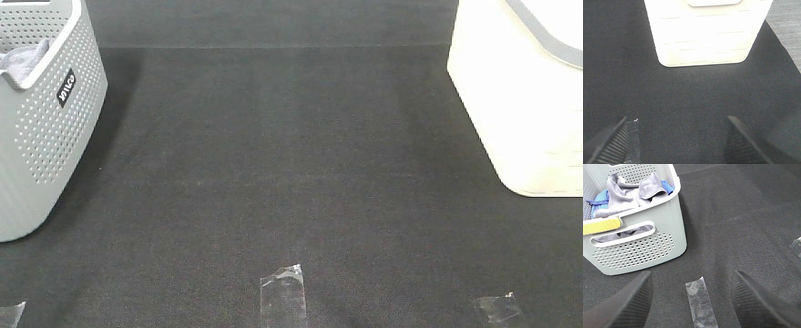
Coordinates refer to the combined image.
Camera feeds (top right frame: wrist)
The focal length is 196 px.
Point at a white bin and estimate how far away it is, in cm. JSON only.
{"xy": [706, 31], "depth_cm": 37.4}
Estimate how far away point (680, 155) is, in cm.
33.6
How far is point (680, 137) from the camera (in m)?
0.35
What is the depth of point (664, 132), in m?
0.36
